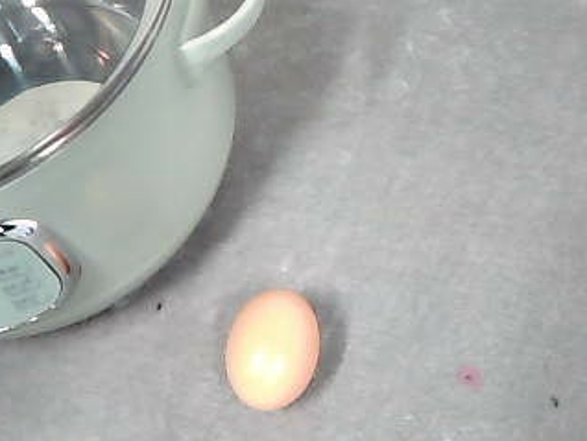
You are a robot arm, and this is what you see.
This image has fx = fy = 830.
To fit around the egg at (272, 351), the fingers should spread 42 mm.
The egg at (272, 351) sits 374 mm from the camera.
